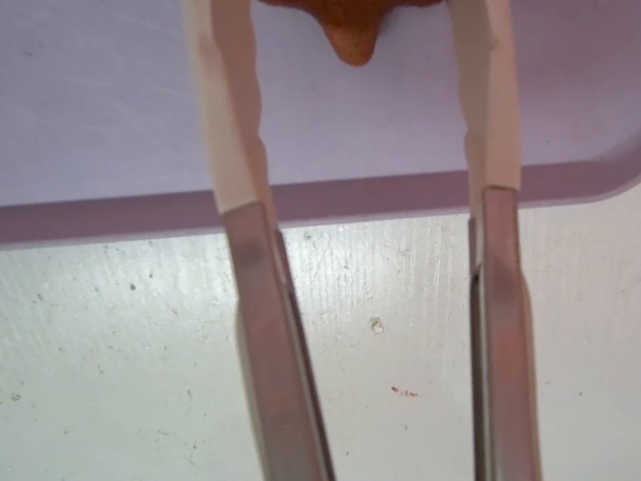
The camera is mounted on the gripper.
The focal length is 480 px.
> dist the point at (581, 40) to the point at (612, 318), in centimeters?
10.9 cm
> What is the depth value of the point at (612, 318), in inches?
7.2 in
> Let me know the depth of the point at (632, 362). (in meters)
0.191 m
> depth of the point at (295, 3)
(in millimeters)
129 mm
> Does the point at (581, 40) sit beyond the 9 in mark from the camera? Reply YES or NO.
NO
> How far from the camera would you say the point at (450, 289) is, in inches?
7.3 in
